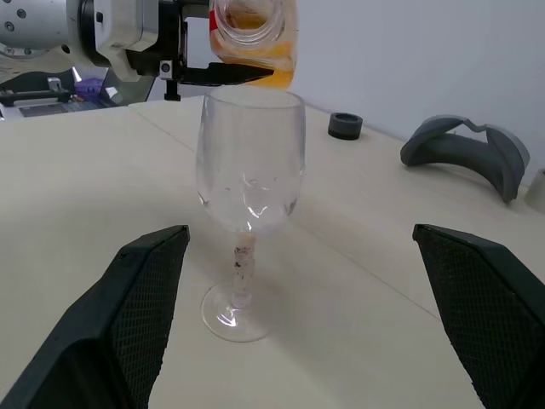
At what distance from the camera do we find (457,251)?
0.266 ft

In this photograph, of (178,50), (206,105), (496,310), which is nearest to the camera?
(496,310)

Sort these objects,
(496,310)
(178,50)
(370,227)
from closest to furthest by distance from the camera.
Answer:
(496,310), (178,50), (370,227)

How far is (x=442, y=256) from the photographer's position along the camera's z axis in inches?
3.47

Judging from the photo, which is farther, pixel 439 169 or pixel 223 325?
pixel 439 169

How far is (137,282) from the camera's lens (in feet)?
0.220

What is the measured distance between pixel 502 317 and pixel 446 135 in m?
0.492

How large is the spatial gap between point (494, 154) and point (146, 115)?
576 mm

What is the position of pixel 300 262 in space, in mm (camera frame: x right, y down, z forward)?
(30, 56, 326)

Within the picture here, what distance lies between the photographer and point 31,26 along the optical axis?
22.3 centimetres

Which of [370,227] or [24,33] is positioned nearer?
[24,33]

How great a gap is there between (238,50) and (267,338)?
0.685 feet

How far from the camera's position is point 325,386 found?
0.224m

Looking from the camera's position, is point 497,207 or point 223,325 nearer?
point 223,325

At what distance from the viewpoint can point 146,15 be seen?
0.641 feet

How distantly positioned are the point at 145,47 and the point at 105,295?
7.69 inches

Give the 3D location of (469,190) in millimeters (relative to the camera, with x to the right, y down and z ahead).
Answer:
(298, -22, 492)

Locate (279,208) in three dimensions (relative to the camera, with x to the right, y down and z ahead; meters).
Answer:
(0.006, 0.002, 0.194)

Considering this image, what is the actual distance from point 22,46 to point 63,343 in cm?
25.8

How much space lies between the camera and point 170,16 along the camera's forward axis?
0.754 feet

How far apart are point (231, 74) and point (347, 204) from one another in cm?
23.9

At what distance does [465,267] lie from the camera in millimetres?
77

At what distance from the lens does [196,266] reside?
0.999ft
